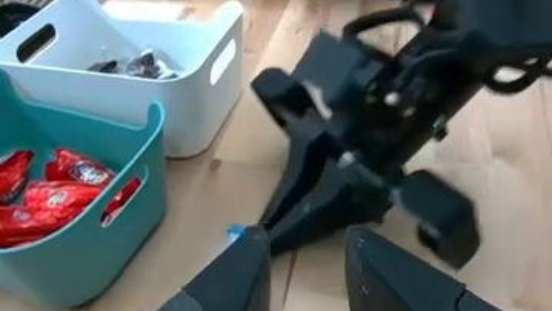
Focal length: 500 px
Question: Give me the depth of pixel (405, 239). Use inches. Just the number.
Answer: 13.2

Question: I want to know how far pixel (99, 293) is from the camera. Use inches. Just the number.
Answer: 12.2

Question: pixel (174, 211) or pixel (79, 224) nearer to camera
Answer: pixel (79, 224)

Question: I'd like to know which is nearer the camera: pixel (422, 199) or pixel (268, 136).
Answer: pixel (422, 199)

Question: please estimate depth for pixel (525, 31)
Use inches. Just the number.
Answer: 9.4

